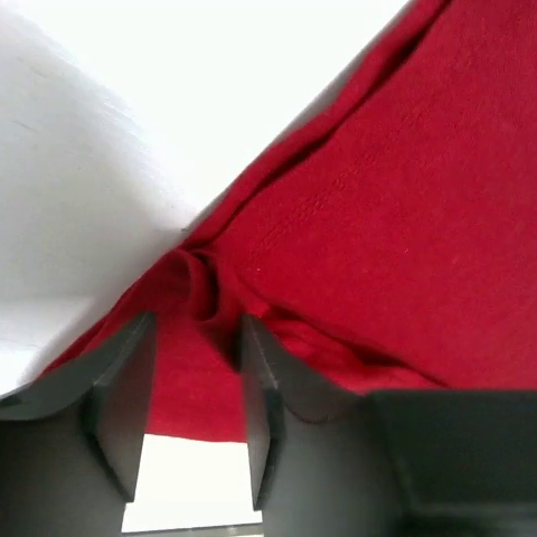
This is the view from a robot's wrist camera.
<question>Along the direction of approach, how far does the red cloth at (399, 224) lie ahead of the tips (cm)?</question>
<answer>3.9</answer>
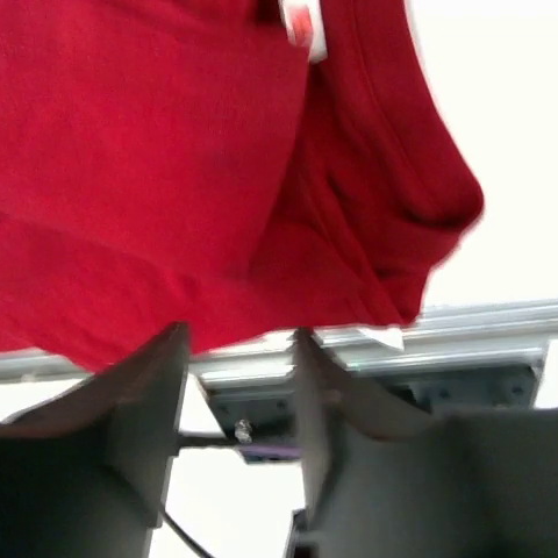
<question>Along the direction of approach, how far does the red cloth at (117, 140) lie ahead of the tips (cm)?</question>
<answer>6.8</answer>
